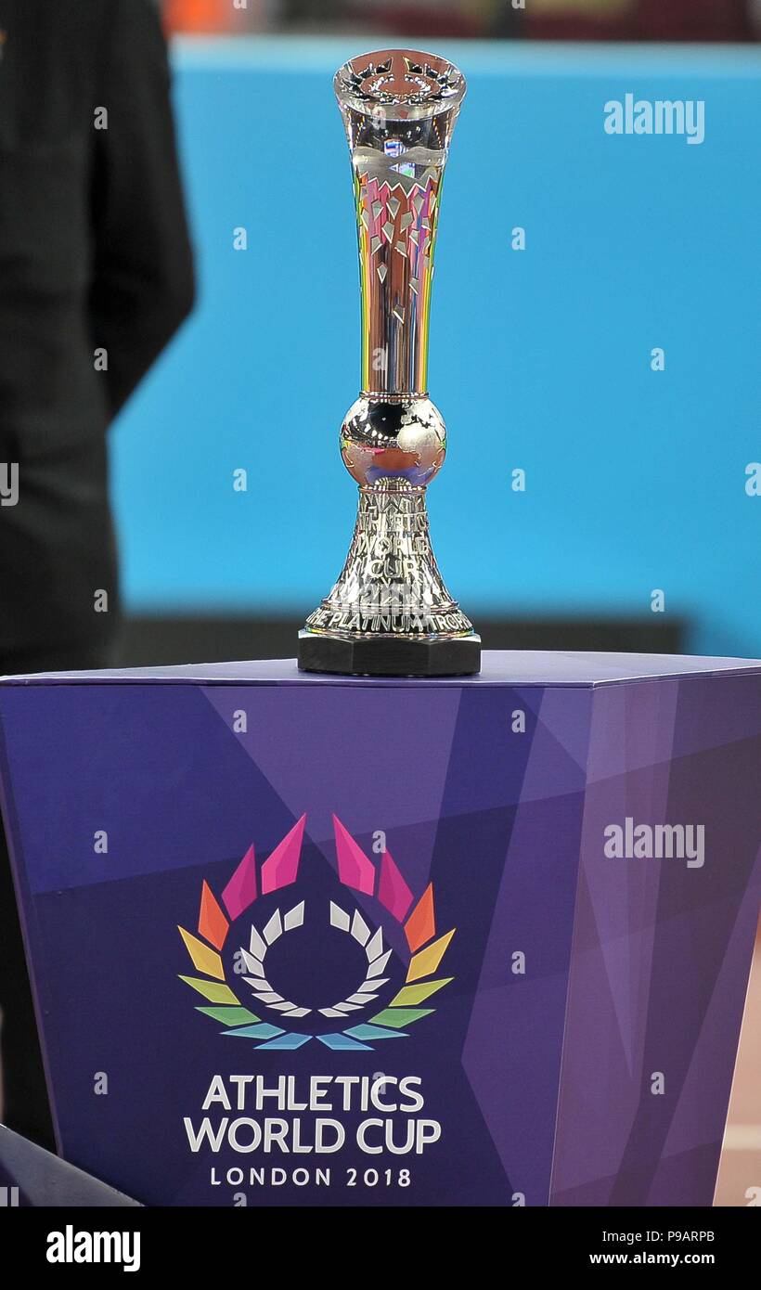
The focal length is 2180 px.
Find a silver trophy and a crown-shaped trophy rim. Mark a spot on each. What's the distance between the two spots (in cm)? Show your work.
Silver trophy: pixel (396, 400), depth ≈ 232.6 cm
Crown-shaped trophy rim: pixel (391, 99), depth ≈ 226.1 cm
Gap in the image plane ≈ 30.4 cm
Depth gap = 232.6 - 226.1 = 6.5 cm
Straight-line distance = √(gap in the image plane² + depth gap²) = √(30.4² + 6.5²) = 31.1 cm
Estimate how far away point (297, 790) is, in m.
2.18
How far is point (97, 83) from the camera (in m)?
3.02
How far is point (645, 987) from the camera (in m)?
2.27
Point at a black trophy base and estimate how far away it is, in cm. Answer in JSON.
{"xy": [389, 655], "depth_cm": 226.4}
